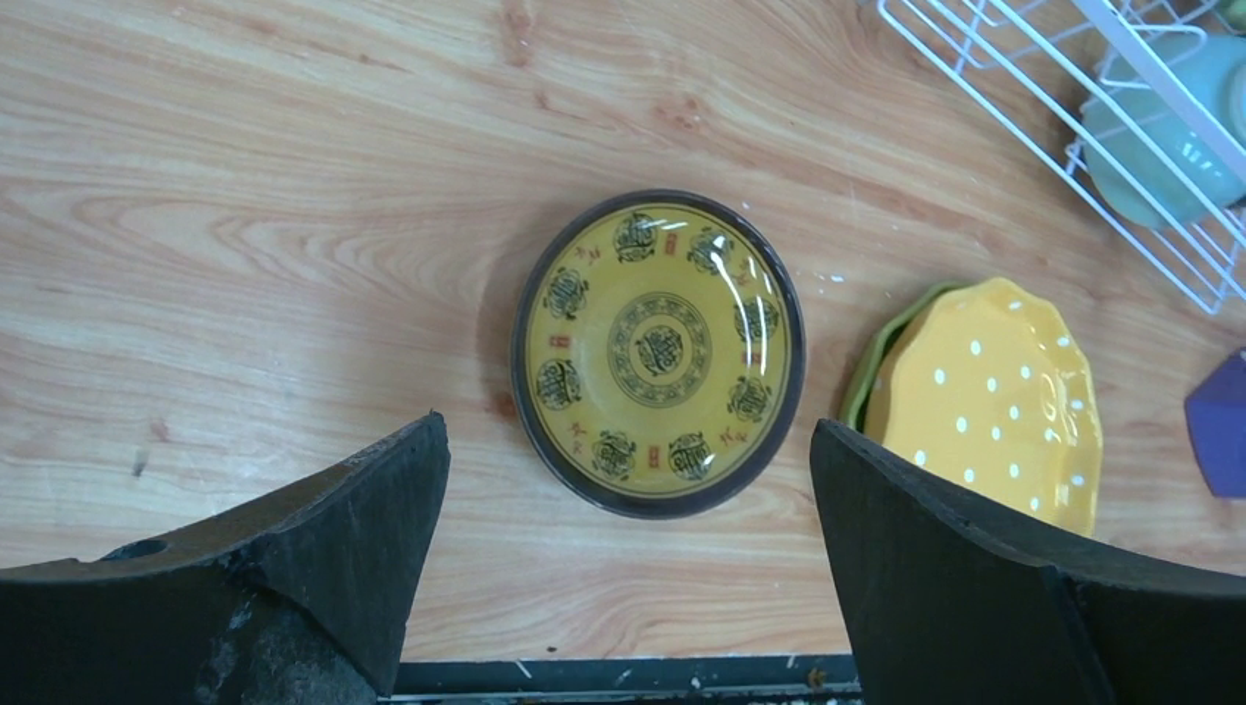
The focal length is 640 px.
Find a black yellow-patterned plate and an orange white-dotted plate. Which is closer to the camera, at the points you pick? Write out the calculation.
Black yellow-patterned plate: at (660, 334), depth ≈ 30.4 cm
Orange white-dotted plate: at (983, 411), depth ≈ 36.3 cm
Compare the depths: 30.4 < 36.3
Closer to the camera: black yellow-patterned plate
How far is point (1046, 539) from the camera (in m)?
0.082
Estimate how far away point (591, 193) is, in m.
0.301
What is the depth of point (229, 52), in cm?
24.4
